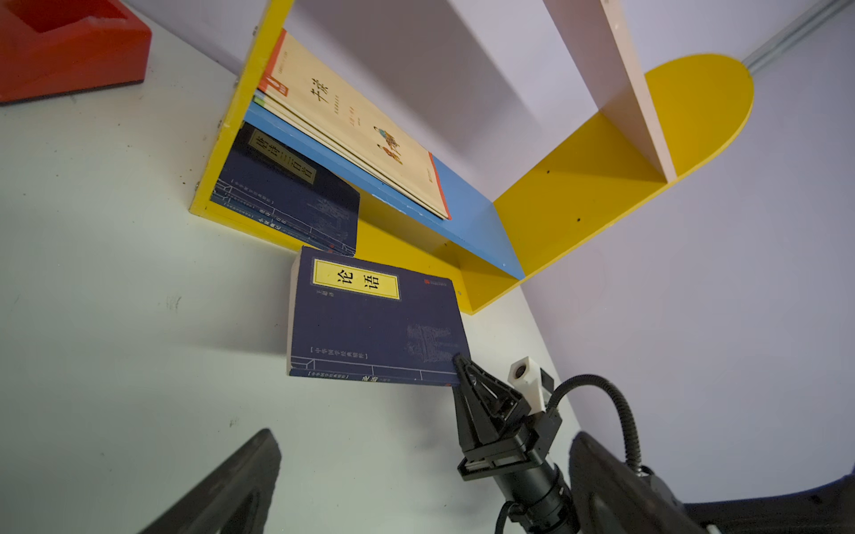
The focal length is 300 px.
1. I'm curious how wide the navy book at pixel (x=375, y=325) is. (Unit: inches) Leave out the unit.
5
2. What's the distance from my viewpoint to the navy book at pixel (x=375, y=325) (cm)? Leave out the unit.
28
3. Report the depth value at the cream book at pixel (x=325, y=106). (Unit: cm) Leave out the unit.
34
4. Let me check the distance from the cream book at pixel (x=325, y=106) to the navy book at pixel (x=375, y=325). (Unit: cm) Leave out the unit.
24
